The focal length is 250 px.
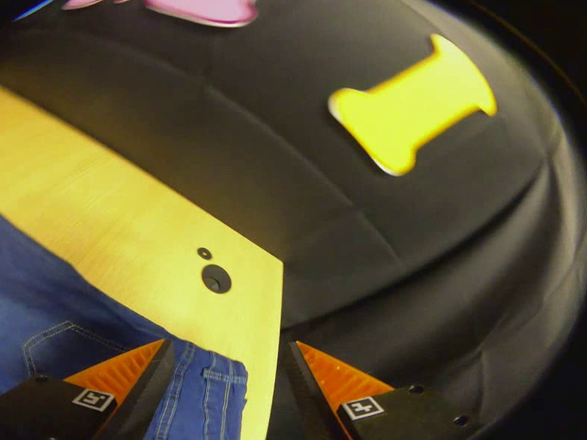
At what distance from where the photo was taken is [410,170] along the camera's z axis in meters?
0.33

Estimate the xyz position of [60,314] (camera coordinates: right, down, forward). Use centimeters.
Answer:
(-21.3, 9.9, 12.7)

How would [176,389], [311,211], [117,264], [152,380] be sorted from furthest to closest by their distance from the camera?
[311,211] > [117,264] > [176,389] > [152,380]

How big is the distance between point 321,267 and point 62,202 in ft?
1.64

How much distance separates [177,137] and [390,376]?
26.97 inches

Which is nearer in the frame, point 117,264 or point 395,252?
point 117,264

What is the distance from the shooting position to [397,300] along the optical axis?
49.5 centimetres

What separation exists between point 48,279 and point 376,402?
293 millimetres

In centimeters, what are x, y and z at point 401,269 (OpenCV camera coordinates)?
(25.6, 11.8, 50.4)

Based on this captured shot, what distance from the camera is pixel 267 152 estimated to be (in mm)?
326

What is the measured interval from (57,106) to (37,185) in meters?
0.19

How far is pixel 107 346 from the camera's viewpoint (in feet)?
0.48

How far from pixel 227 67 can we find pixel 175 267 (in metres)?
0.31

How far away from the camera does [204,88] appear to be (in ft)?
0.82

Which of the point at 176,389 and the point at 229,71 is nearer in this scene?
the point at 176,389

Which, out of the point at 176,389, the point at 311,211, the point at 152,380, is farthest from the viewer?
the point at 311,211

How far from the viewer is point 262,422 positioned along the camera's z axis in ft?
0.66

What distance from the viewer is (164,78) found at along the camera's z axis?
0.23 meters

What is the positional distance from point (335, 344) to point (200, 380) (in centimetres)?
42.0

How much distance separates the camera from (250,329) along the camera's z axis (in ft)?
1.04

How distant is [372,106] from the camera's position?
0.27m

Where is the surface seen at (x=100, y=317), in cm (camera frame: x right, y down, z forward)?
(-18.8, 10.9, 16.2)

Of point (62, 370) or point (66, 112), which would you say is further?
point (66, 112)
